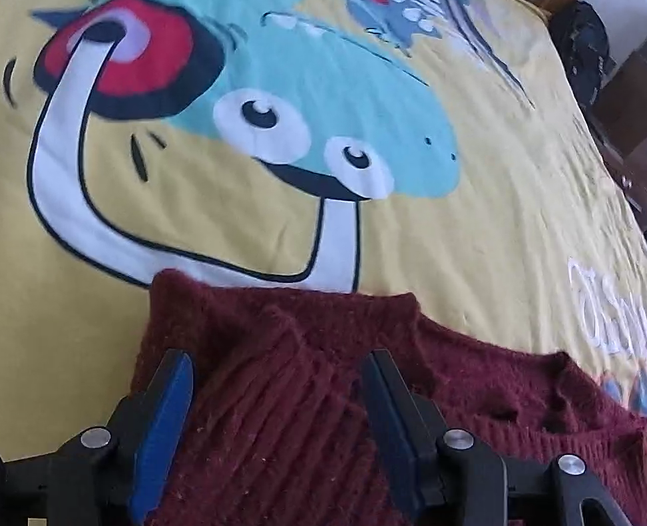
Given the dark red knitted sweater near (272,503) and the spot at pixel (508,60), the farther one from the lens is the spot at pixel (508,60).
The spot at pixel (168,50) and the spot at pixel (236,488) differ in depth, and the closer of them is the spot at pixel (236,488).
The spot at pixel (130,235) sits 227 mm from the camera.
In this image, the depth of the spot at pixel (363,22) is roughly 576 mm.
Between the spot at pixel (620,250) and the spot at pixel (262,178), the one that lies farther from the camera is the spot at pixel (620,250).
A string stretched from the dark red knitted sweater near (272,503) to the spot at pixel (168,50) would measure 373 mm.
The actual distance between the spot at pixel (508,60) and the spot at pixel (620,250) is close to 549 mm.
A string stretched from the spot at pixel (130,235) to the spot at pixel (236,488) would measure 159 mm.
